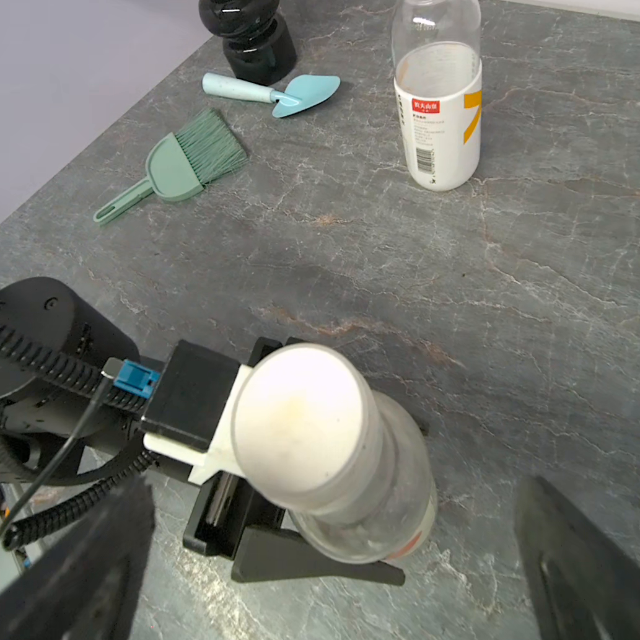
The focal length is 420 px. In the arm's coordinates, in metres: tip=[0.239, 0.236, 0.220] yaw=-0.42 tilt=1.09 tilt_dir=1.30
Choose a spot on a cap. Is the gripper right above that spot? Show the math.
Cap: at (300, 419)
Going straight down, the gripper lands at: (418, 550)
Offset right in the picture ≈ -0.012 m
Offset up in the picture ≈ 0.020 m
Picture right, in the arm's axes = (cos(yaw), sin(yaw)) = (cos(-0.42), sin(-0.42)) = (0.913, -0.408)
Picture up, in the arm's axes = (-sin(yaw), cos(yaw)) = (0.408, 0.913)
Move = offset right × picture right + offset up × picture up = -0.012 × (0.913, -0.408) + 0.020 × (0.408, 0.913) = (-0.003, 0.023) m
New position = tip + move = (0.239, 0.236) + (-0.003, 0.023) = (0.236, 0.259) m
Length of the move = √((-0.003)² + 0.023²) = 0.023 m
Lined up (within 0.02 m)? 0.023 ≥ 0.02, so no
